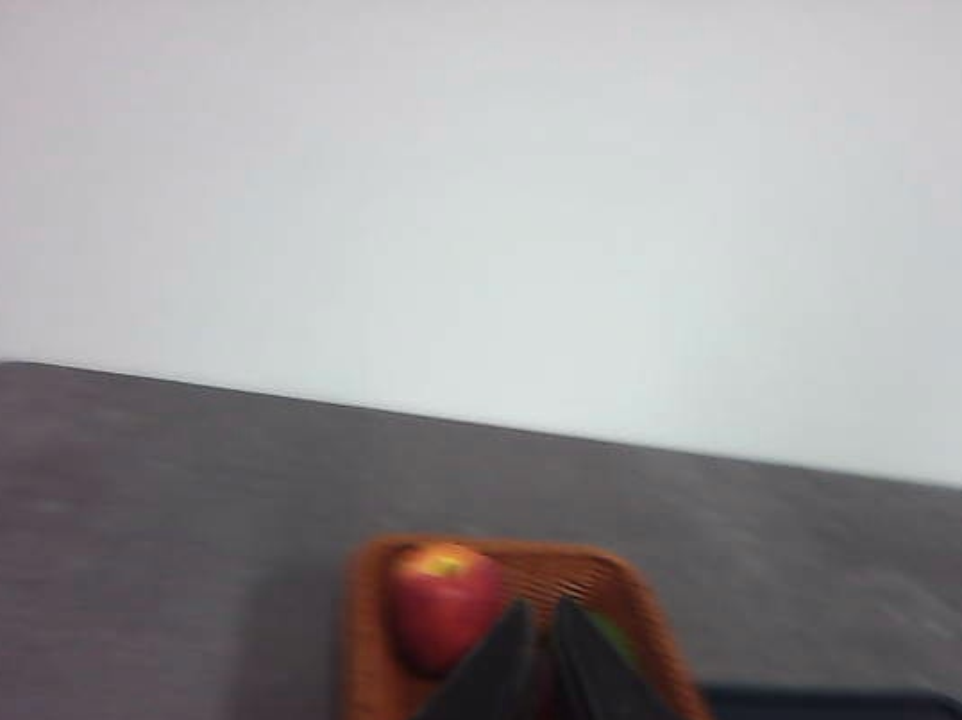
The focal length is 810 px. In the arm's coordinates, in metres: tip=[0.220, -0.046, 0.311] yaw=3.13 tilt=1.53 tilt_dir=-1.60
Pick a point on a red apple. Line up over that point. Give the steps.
Red apple: at (444, 604)
Going straight down, the gripper lands: below the picture
Gap right in the picture ≈ -0.012 m
Gap up in the picture ≈ 0.283 m
Picture right, in the arm's axes = (cos(yaw), sin(yaw)) = (cos(3.13), sin(3.13)) = (-1.000, 0.012)
Picture up, in the arm's axes = (-sin(yaw), cos(yaw)) = (-0.012, -1.000)
Move = gap right · picture right + gap up · picture up = -0.012 · (-1.000, 0.012) + 0.283 · (-0.012, -1.000) = (0.009, -0.283) m
Target = tip + move = (0.220, -0.046) + (0.009, -0.283) = (0.229, -0.329) m
Length of the move = √(0.009² + (-0.283)²) = 0.283 m
Lined up before moving (within 0.02 m)? 0.283 ≥ 0.02, so no
